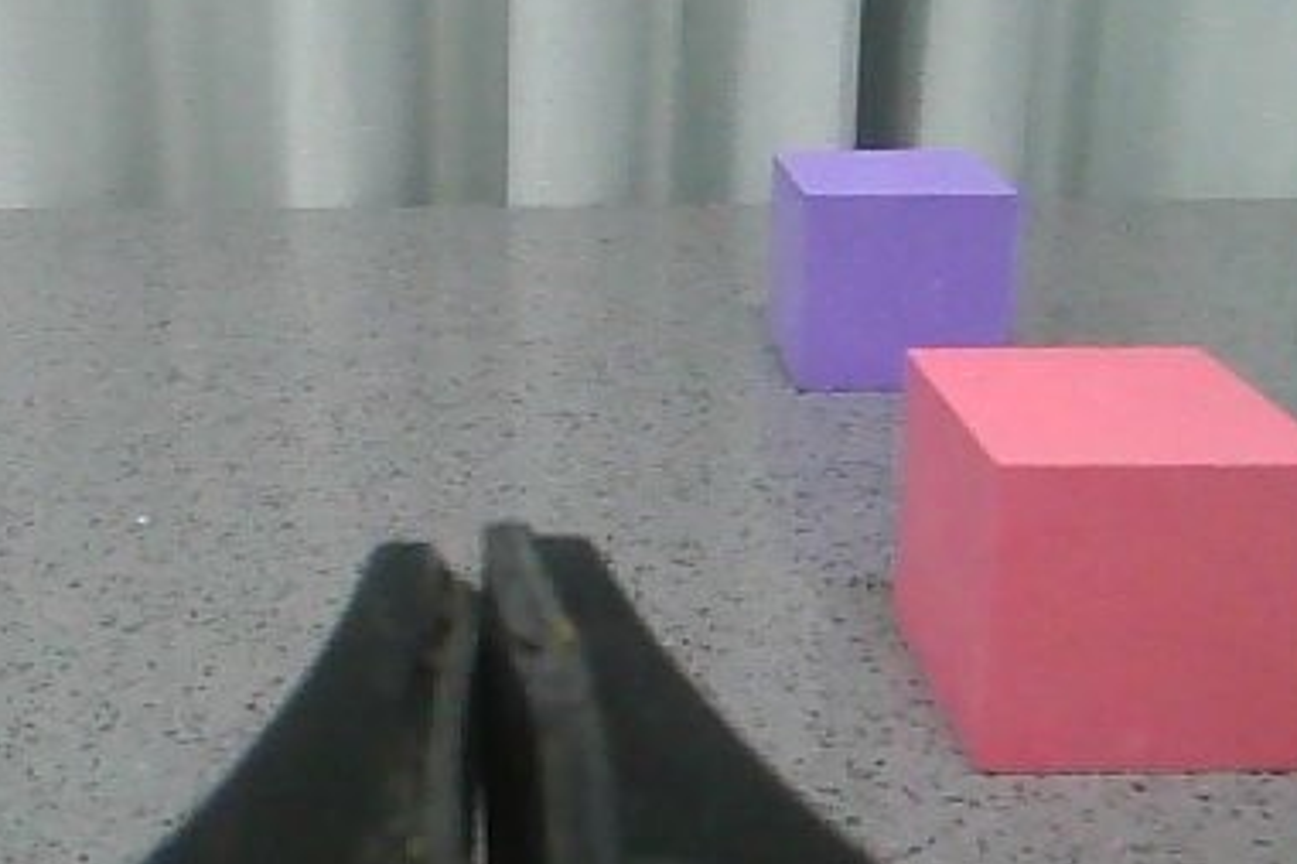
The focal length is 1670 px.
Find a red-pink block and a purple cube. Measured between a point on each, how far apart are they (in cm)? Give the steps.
Red-pink block: at (1121, 524), depth ≈ 29.2 cm
Purple cube: at (892, 244), depth ≈ 48.2 cm
Gap across the image ≈ 5.2 cm
Depth gap = 48.2 - 29.2 = 19.0 cm
Total distance = sqrt(gap across the image^2 + depth gap^2) = sqrt(5.2^2 + 19.0^2) = 19.7 cm
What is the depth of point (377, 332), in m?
0.553
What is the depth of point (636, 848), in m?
0.076
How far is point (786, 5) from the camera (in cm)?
70.7
